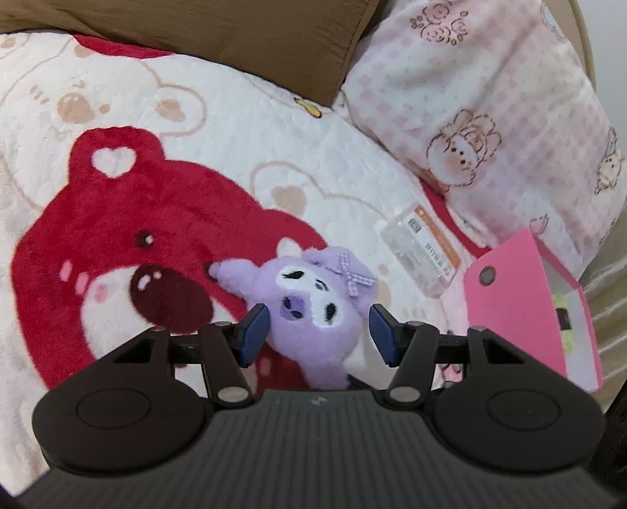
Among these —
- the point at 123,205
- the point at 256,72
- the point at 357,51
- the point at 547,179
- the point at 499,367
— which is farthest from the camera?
the point at 547,179

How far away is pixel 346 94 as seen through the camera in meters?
0.344

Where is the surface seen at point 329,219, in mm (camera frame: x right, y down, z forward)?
(12, -20, 265)

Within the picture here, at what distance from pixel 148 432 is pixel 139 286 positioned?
0.413ft

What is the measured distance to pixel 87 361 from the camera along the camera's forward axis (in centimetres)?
10.9

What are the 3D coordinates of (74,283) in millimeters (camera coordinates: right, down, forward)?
(-139, 24, 124)

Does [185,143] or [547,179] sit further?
[547,179]

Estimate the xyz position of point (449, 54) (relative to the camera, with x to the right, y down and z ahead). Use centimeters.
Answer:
(16.9, -23.8, 28.9)

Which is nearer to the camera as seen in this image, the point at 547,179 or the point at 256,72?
the point at 256,72

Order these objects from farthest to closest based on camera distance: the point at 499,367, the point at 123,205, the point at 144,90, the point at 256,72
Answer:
the point at 256,72
the point at 144,90
the point at 123,205
the point at 499,367

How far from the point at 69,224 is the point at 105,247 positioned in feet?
0.106

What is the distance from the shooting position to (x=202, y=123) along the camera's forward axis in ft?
0.776

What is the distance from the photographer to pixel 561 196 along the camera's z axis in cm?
36.9

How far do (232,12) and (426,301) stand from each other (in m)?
0.377

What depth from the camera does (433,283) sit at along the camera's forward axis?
0.278 m

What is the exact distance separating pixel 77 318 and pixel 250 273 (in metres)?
0.109

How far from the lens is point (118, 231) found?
6.13 inches

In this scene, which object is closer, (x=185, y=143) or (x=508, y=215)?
(x=185, y=143)

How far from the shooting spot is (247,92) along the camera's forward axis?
28.3cm

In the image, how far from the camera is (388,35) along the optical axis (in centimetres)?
30.5

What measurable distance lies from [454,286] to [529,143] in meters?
0.256

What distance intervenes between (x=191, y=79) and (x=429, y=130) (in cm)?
29.5

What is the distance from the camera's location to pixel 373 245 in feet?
0.925
